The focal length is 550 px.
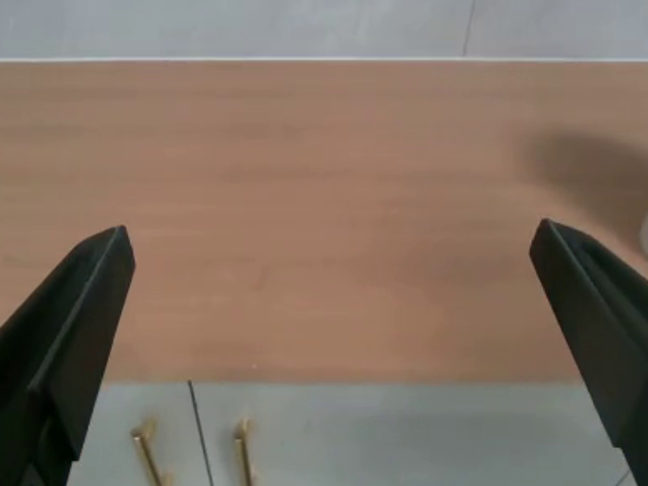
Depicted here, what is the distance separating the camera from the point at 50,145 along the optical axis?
0.614 metres

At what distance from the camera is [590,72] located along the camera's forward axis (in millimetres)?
871

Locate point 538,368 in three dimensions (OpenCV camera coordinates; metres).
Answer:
(0.153, 0.091, 0.394)

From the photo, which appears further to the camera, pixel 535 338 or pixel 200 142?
pixel 200 142

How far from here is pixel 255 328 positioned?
406mm

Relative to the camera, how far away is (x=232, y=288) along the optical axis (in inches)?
17.31

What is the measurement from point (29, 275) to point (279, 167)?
276 mm

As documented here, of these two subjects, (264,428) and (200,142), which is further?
(200,142)

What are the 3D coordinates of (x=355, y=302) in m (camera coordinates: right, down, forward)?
(0.024, 0.048, 0.436)

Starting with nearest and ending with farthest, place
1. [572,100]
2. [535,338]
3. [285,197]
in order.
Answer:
[535,338]
[285,197]
[572,100]

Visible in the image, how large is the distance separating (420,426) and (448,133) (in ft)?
1.257

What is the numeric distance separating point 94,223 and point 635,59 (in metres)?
0.868

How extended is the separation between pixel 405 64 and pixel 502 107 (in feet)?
0.600

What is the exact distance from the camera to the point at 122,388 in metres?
0.378

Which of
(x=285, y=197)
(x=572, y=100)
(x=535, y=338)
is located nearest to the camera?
(x=535, y=338)

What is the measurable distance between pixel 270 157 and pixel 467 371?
336 millimetres

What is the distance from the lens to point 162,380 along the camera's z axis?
368mm

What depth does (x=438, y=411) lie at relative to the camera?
16.74 inches

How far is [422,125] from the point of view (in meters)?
0.700

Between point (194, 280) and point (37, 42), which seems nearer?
point (194, 280)

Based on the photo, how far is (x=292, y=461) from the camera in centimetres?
47.3

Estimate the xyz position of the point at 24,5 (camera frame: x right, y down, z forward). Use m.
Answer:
(-0.438, -0.346, 0.774)

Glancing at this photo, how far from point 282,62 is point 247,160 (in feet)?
1.027
